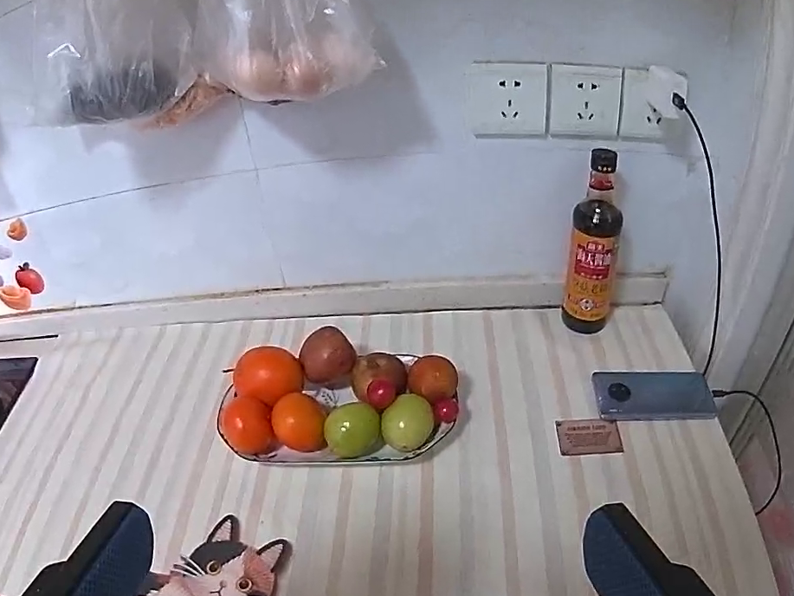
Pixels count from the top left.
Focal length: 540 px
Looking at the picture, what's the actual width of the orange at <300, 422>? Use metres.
0.056 m

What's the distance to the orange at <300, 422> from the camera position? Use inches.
21.8 in

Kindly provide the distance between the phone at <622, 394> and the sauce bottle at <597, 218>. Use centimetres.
21.0 cm

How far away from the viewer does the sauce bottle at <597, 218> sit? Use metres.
0.572 m

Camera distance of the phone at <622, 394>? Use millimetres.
585 mm

